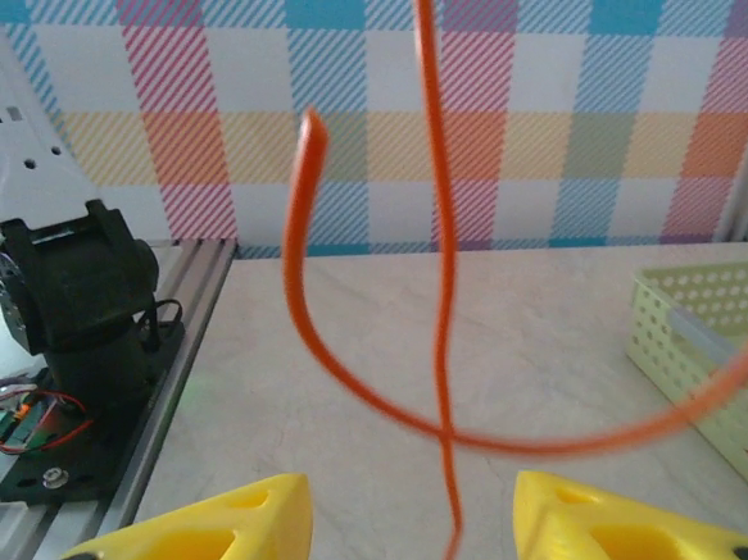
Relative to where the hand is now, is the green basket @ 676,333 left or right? Right
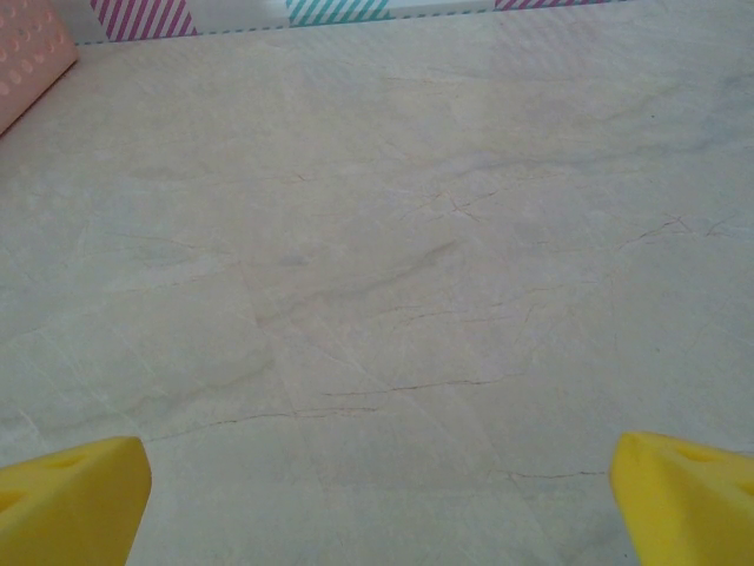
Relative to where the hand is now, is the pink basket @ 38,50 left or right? Left
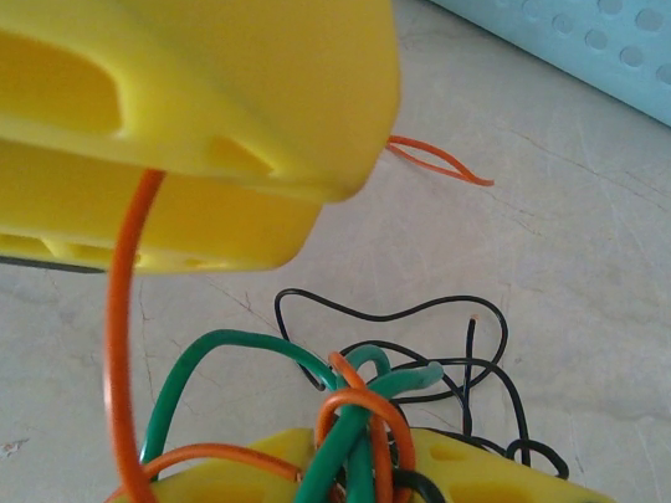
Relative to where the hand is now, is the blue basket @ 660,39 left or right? Right
